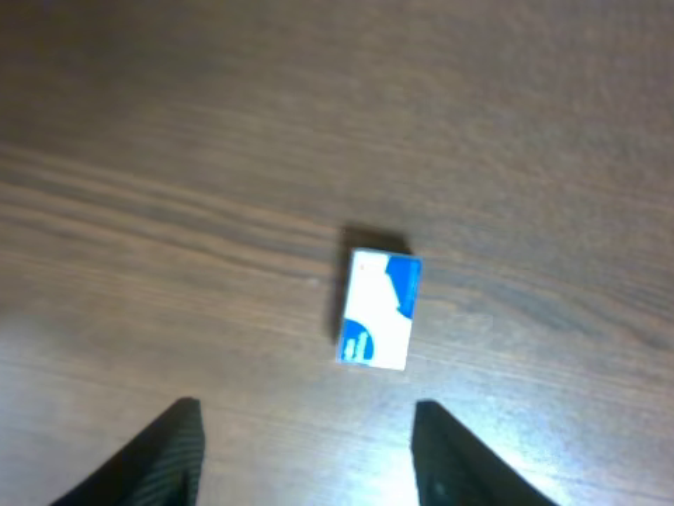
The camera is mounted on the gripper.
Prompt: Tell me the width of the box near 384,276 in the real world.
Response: 30 mm

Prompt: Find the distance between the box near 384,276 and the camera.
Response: 202 mm

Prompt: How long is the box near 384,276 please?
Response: 52 mm

